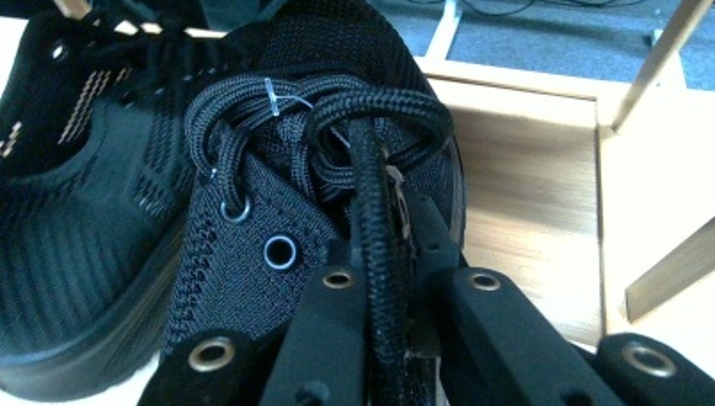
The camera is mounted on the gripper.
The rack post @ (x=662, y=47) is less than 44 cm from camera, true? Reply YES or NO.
YES
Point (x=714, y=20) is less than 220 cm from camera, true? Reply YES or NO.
YES
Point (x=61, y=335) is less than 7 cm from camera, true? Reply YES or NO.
NO
